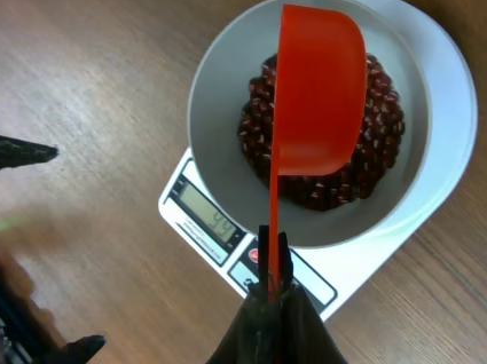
> Which side of the image, right or left, is farther from the scale at x=334, y=269?
left
> To set a sponge in the opposite half of the image from the part of the scale at x=334, y=269, should the robot put it in the right or left half?
left
